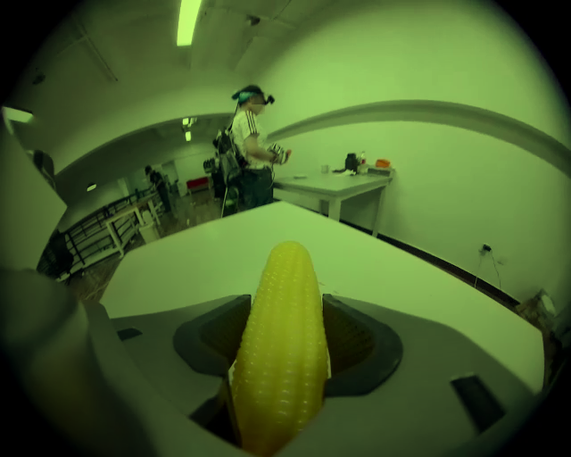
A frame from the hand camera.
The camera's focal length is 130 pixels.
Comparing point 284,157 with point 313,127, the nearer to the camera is point 284,157.
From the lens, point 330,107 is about 1.25 metres away.
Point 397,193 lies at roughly 1.15 metres from the camera.
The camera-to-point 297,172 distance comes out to 2.22 metres.
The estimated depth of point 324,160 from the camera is 1.73 metres.
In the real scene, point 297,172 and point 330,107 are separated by 1.13 metres, point to point.
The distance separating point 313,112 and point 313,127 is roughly 0.21 metres.
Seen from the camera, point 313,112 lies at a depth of 1.45 metres.
